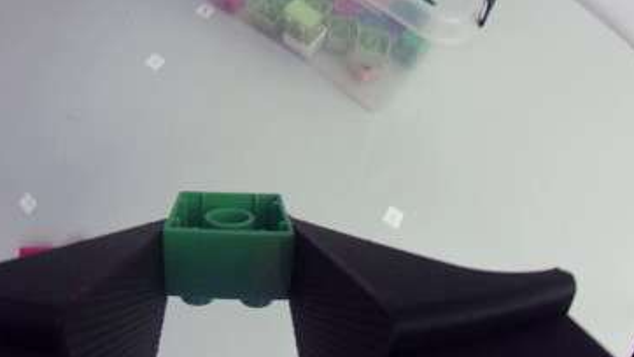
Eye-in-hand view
Distance from pixel (463, 76) to pixel (286, 0) (centimeters)?
about 21.4 centimeters
Compute the depth of pixel (286, 0) in camera coordinates. (in centimeters)
about 30.9 centimeters
Which is further into the scene, pixel (261, 63) or pixel (239, 312)?
pixel (261, 63)
Which is closer to the camera if you compare pixel (463, 76) and pixel (230, 184)?
pixel (230, 184)
the depth at pixel (286, 119) (centimeters)?
about 37.0 centimeters
Less than 90 centimeters from the camera: is that where pixel (183, 132) is?
yes
